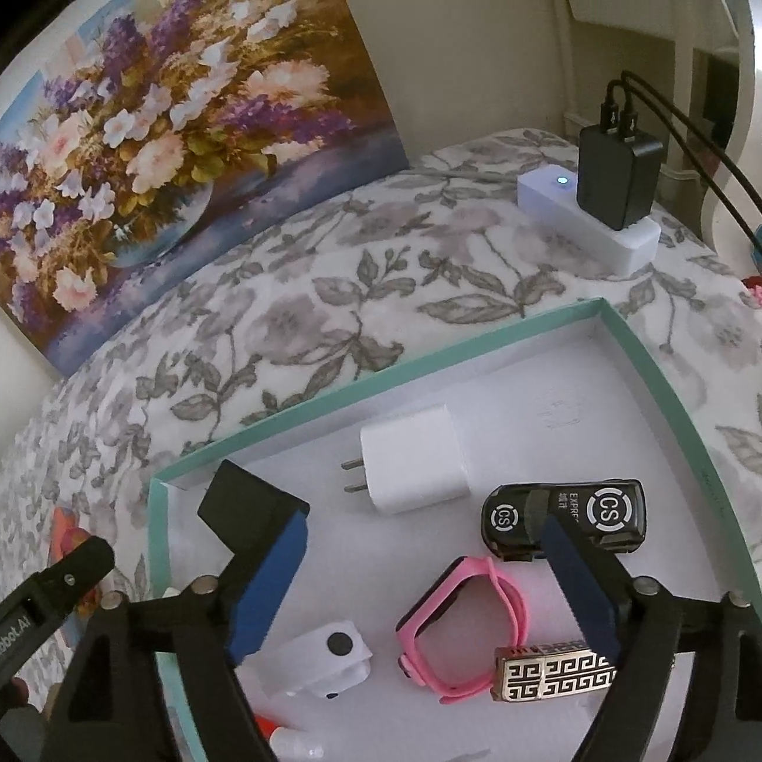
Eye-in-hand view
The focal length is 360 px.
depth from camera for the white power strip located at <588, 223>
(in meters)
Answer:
0.202 m
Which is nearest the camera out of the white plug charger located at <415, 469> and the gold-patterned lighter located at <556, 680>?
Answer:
the gold-patterned lighter
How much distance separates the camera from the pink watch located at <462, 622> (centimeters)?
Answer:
14.0 cm
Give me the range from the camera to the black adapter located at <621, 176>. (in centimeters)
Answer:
15.4 cm
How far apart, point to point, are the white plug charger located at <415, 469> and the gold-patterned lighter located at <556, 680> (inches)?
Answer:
4.1 in
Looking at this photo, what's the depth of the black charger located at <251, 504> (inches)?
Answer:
6.2 in
